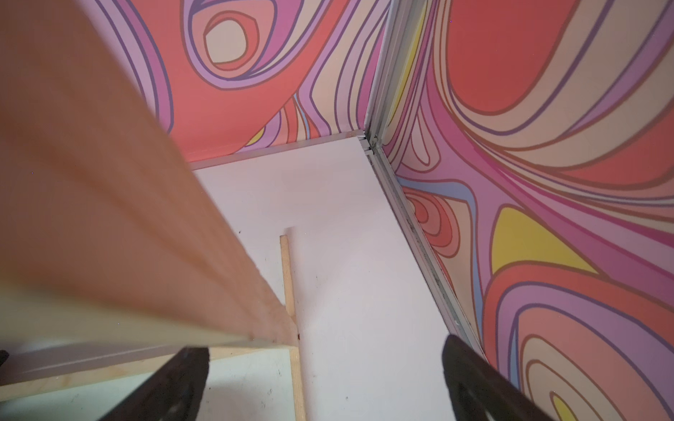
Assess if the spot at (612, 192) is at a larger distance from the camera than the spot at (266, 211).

No

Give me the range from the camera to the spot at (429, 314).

~36.2 cm

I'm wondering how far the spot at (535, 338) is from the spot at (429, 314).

~11.9 cm

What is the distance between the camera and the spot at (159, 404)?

~6.1 cm

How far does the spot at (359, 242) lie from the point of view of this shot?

~40.7 cm

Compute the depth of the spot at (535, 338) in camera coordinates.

~28.5 cm

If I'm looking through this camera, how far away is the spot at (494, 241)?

~31.5 cm

